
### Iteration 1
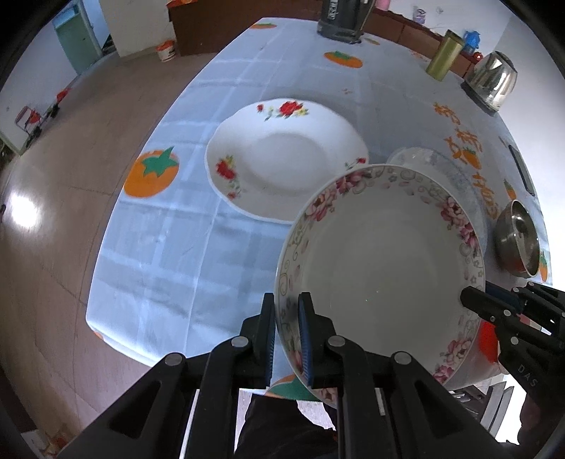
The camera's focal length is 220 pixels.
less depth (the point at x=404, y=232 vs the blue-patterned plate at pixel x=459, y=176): point at x=404, y=232
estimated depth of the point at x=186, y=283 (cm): 20.2

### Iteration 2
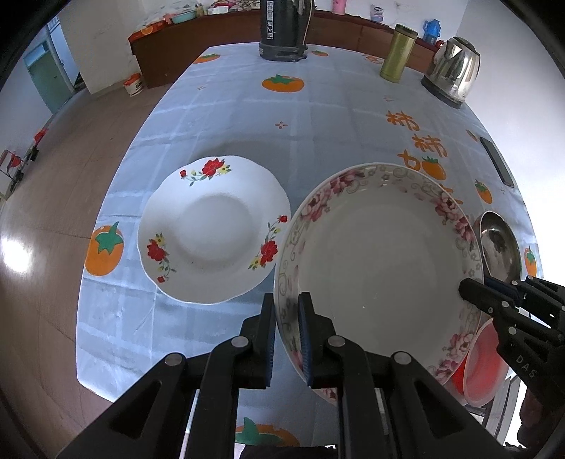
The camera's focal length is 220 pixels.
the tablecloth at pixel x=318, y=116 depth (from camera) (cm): 33.0

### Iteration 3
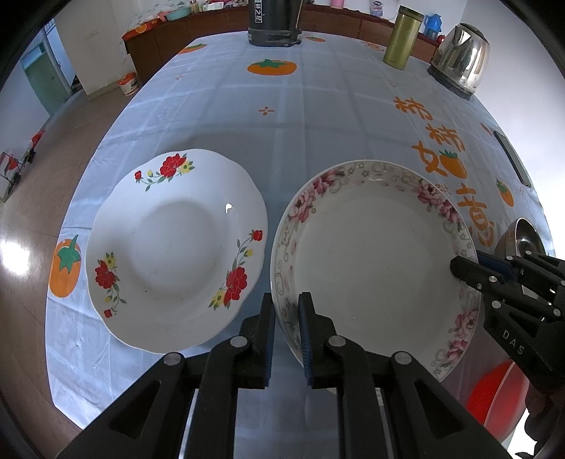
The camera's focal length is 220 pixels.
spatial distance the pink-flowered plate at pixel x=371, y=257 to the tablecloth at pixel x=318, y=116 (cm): 19.8
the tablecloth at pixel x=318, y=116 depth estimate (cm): 24.4
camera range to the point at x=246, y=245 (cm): 15.7
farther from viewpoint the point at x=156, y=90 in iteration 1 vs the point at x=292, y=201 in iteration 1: point at x=156, y=90 in iteration 1

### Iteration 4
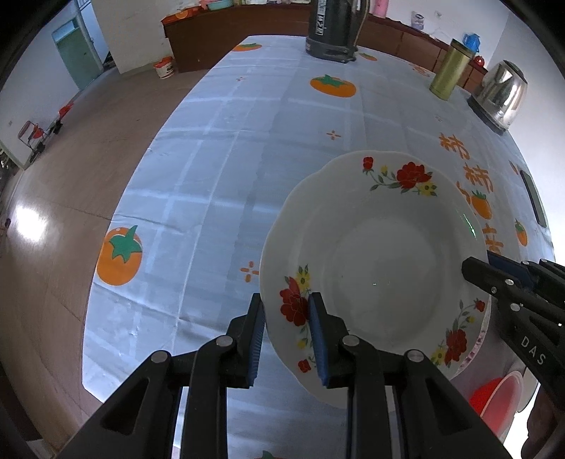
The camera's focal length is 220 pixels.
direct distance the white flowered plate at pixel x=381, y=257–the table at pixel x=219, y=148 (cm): 24.9

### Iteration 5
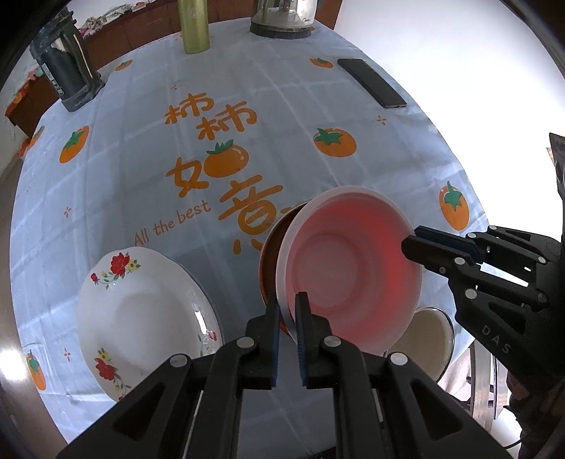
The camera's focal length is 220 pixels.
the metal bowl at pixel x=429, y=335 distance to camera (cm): 20.8
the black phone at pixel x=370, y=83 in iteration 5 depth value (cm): 31.8
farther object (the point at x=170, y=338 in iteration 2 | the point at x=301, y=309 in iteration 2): point at x=170, y=338 in iteration 2

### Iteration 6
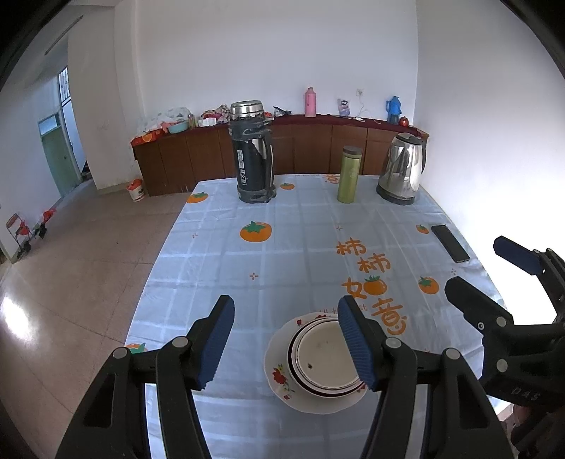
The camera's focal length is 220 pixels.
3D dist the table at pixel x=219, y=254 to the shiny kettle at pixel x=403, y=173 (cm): 66.0
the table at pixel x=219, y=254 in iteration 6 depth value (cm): 54.8
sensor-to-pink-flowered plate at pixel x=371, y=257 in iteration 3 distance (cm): 15.3
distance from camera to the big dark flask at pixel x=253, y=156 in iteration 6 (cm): 61.7
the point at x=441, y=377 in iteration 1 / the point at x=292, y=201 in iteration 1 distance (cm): 22.1
